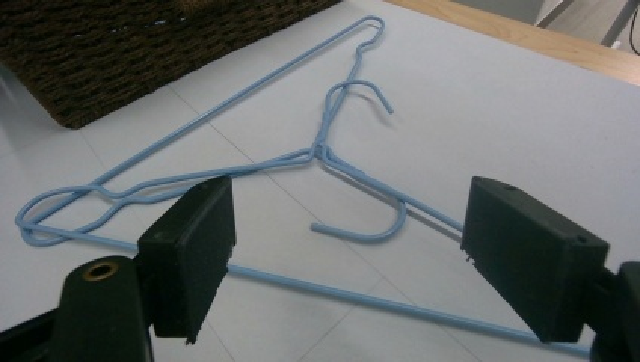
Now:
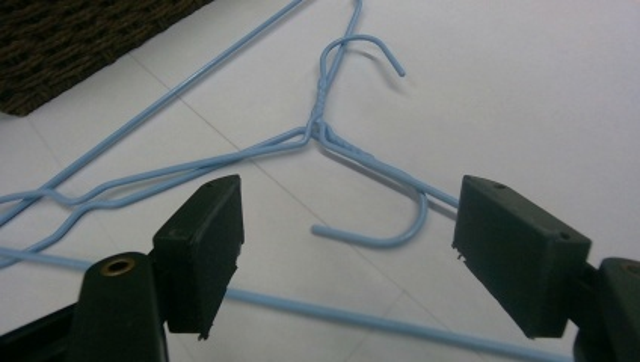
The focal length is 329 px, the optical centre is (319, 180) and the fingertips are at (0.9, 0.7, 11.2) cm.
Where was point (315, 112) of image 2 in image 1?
[318, 138]
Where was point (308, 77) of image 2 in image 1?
[315, 111]
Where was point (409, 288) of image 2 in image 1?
[389, 275]
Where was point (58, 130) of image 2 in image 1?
[104, 141]
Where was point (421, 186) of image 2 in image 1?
[402, 196]
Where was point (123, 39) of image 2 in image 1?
[164, 74]
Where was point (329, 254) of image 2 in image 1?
[323, 245]
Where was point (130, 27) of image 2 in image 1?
[172, 65]
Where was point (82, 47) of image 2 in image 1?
[132, 77]
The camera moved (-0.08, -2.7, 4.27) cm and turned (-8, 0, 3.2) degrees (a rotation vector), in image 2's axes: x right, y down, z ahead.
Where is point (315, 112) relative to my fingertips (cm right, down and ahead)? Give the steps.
Match in image 1: (318, 138)
Lens distortion: small
Corrected for the turn = (318, 138) rotated by (8, 0, -3.2) degrees = (314, 90)
Parallax in y = 90 − 112 = -22 px
Pixels from centre = 90 − 180 = -90 px
Depth = (focal length × move down − pixels from centre × move ahead) ÷ parallax = (329 × (-2.7) − (-90) × 4.27) ÷ (-22) = (-888.3 − (-384.3)) ÷ (-22) = -504 ÷ (-22) = 22.9 cm
Right of the camera = (x − centre x) × depth ÷ focal length = (315 − 319) × 22.9 ÷ 329 = -0.3 cm
Down from the camera = (y − centre y) × depth ÷ focal length = (112 − 180) × 22.9 ÷ 329 = -4.7 cm
From the fingertips = (right, down, depth) − fingertips = (-0.3, -4.7, 22.9) − (0.9, 0.7, 11.2) = (-1.2, -5.4, 11.7) cm
Between the fingers? no
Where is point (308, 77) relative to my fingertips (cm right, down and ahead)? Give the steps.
Match in image 1: (315, 111)
Lens distortion: small
Corrected for the turn = (315, 111) rotated by (8, 0, -3.2) degrees = (310, 62)
Parallax in y = 62 − 77 = -15 px
Pixels from centre = 62 − 180 = -118 px
Depth = (focal length × move down − pixels from centre × move ahead) ÷ parallax = (329 × (-2.7) − (-118) × 4.27) ÷ (-15) = (-888.3 − (-503.86)) ÷ (-15) = -384.44 ÷ (-15) = 25.6 cm
Right of the camera = (x − centre x) × depth ÷ focal length = (308 − 319) × 25.6 ÷ 329 = -0.9 cm
Down from the camera = (y − centre y) × depth ÷ focal length = (77 − 180) × 25.6 ÷ 329 = -8.0 cm
From the fingertips = (right, down, depth) − fingertips = (-0.9, -8.0, 25.6) − (0.9, 0.7, 11.2) = (-1.8, -8.7, 14.4) cm
Between the fingers? no
